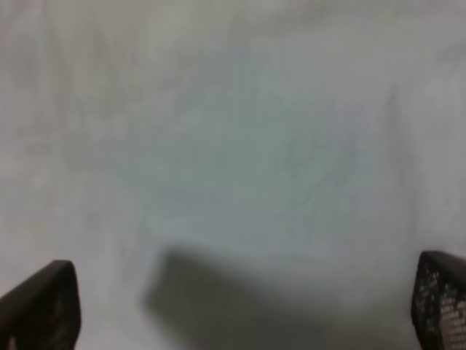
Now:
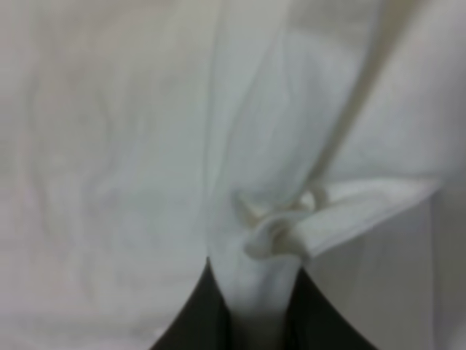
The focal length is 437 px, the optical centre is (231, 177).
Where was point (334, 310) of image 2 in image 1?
on the gripper
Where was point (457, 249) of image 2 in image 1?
out of view
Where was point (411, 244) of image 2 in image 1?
out of view
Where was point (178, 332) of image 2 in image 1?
on the gripper
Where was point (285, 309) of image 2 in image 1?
on the gripper
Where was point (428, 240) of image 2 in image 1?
out of view
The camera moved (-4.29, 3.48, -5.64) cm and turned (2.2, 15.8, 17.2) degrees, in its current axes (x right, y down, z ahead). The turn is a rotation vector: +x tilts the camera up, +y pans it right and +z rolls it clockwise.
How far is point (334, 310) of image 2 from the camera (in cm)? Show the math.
Match in image 1: it moves with the camera, so can't triangulate
Depth by eye ≈ 8.8 cm
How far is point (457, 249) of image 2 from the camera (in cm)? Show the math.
Match in image 1: out of view, so can't triangulate
Depth by eye ≈ 16.2 cm
